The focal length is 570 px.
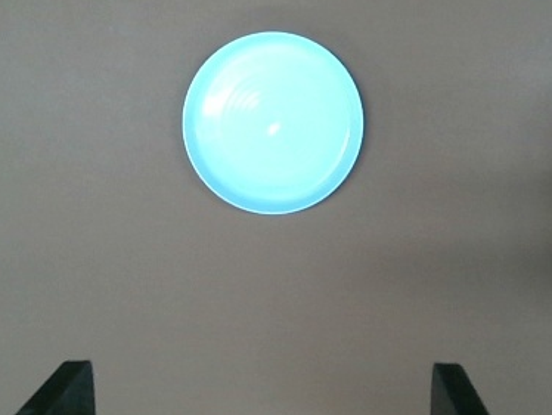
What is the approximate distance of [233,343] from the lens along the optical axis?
0.634 m

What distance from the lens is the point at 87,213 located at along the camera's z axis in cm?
62.8

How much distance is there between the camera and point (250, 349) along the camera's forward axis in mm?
634

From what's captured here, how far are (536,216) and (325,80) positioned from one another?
0.263 metres

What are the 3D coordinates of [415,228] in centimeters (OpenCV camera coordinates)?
(14.8, 2.1, 60.2)

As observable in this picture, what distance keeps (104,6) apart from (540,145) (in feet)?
1.574

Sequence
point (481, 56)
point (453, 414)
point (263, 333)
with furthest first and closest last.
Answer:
point (263, 333) > point (481, 56) > point (453, 414)

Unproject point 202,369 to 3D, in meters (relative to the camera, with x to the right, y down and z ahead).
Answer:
(-0.080, 0.178, 0.641)

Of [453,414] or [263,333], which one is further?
[263,333]

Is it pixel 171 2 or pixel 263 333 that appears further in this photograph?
pixel 263 333

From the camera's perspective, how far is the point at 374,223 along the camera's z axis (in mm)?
605

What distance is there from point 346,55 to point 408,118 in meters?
0.092

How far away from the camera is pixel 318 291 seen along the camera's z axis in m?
0.619

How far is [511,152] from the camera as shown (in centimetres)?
58.4

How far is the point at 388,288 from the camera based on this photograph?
61.3 cm

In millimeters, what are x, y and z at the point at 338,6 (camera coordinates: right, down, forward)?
(65, -207, 578)

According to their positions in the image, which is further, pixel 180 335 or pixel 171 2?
pixel 180 335

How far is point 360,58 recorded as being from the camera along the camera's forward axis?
22.97 inches

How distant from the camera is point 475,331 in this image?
0.612 m

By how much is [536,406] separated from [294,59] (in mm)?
454

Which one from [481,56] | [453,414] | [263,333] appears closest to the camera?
[453,414]

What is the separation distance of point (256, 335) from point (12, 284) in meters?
0.275

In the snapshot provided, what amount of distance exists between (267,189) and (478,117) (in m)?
0.233
